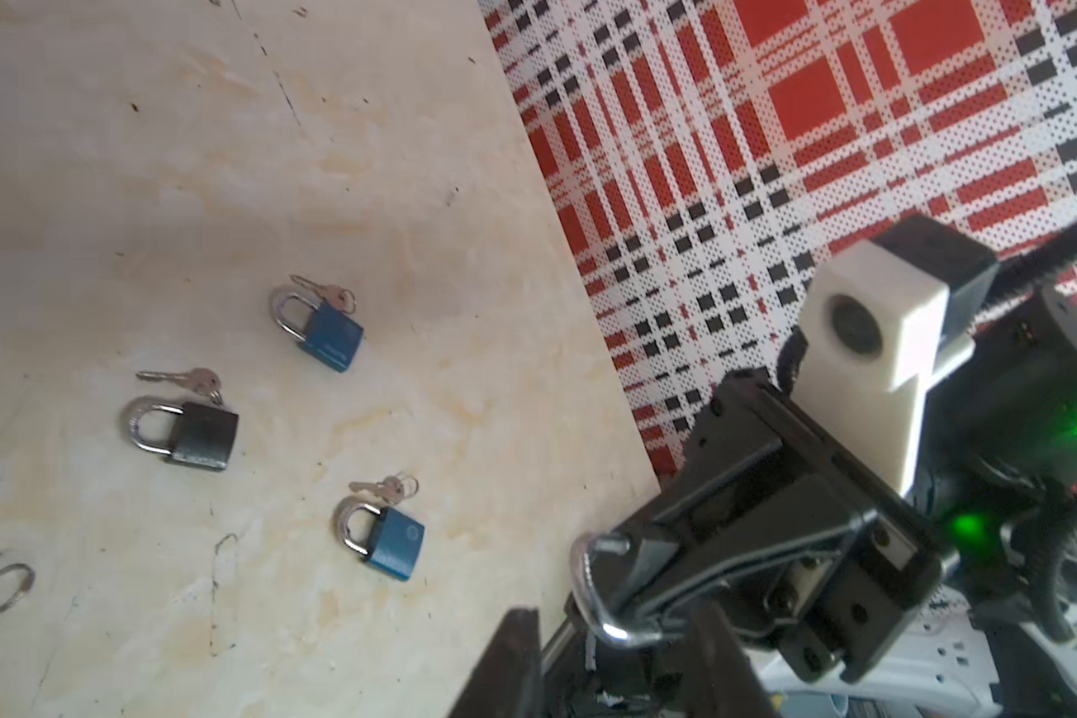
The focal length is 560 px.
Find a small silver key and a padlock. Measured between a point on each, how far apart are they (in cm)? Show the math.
Small silver key: pixel (393, 487), depth ≈ 41.5 cm
Padlock: pixel (393, 543), depth ≈ 38.6 cm
Offset in the image plane ≈ 3.0 cm
Depth offset = 41.5 − 38.6 = 2.9 cm
Straight-line distance = √(offset in the image plane² + depth offset²) = √(3.0² + 2.9²) = 4.2 cm
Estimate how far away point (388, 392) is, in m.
0.439
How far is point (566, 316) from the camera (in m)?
0.691
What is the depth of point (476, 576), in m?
0.451
